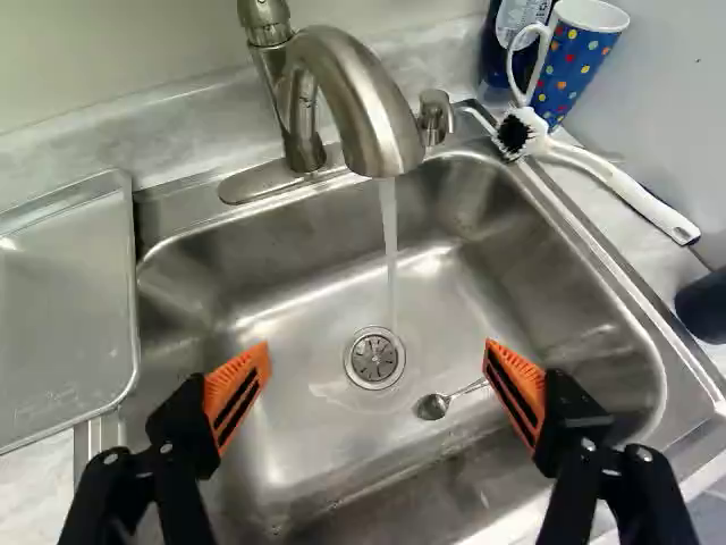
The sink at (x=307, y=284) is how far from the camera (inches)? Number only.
20.5
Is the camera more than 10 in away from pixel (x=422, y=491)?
Yes.
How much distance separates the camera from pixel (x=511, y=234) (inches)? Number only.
16.9
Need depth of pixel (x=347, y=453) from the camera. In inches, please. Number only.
16.9
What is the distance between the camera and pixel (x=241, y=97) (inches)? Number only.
14.3
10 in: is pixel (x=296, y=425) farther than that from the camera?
Yes.
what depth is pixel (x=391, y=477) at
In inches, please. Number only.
15.9
